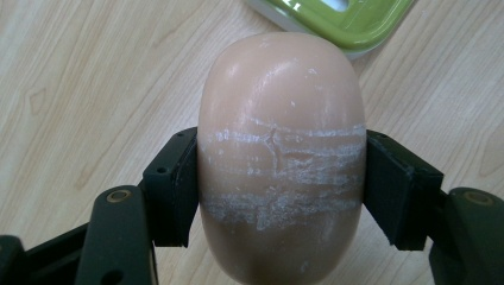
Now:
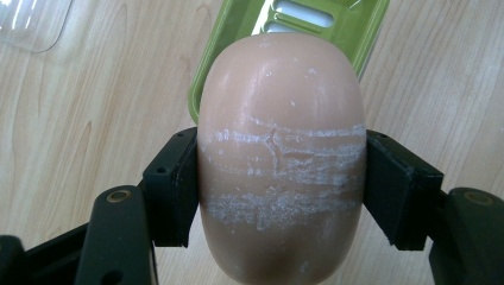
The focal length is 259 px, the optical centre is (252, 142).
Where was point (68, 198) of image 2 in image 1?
[61, 58]
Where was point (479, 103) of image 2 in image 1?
out of view
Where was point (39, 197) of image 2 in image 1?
[26, 50]
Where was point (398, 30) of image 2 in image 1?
out of view
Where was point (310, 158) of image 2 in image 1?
moved
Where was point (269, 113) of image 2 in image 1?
moved
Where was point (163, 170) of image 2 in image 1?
on the gripper
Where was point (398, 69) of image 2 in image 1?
out of view
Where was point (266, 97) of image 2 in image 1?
moved
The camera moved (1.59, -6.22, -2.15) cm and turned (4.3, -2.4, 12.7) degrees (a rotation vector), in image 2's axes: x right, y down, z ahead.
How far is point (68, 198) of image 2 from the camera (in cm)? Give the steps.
Match in image 1: (61, 58)
Lens distortion: small
Corrected for the turn = (61, 58) rotated by (-4.3, 2.4, -12.7) degrees = (69, 122)
Shift in y = 122 - 198 = -76 px
Pixels from centre = 122 - 142 = -20 px
Depth = (focal length * move down - pixels from centre * move ahead) / shift = (259 * (-6.22) - (-20) * (-2.15)) / (-76) = (-1610.98 - 43) / (-76) = -1653.98 / (-76) = 21.8 cm
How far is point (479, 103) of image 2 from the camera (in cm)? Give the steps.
Match in image 1: out of view, so can't triangulate
Depth ≈ 17.2 cm
